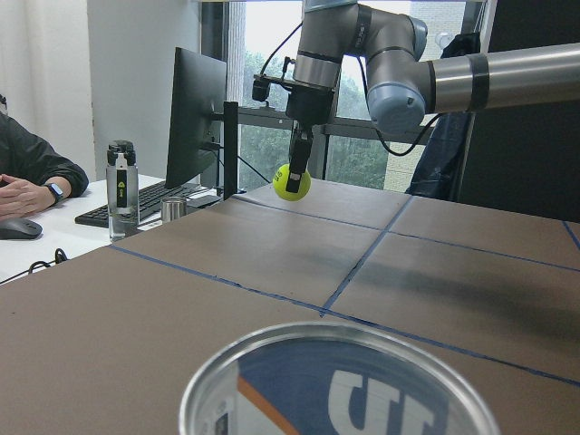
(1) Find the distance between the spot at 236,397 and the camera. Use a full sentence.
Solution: The distance from the camera to the spot at 236,397 is 402 mm.
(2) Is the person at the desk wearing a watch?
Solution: Yes, there is a watch on the person's wrist.
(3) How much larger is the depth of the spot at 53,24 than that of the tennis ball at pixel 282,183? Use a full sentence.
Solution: The depth of the spot at 53,24 exceeds that of the tennis ball at pixel 282,183 by 1392 mm.
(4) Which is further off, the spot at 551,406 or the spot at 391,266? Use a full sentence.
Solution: Checking the spot at 551,406 against the spot at 391,266, the farther from the camera turns out to be the spot at 391,266.
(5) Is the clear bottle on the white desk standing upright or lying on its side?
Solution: Standing upright
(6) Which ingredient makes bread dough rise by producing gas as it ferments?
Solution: Yeast
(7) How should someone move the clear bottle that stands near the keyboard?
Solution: Grip it around the body and keep it upright so that nothing spills on the keyboard.
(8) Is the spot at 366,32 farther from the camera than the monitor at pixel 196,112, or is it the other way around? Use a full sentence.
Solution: Between the spot at 366,32 and the monitor at pixel 196,112, the greater distance from the camera belongs to the monitor at pixel 196,112.
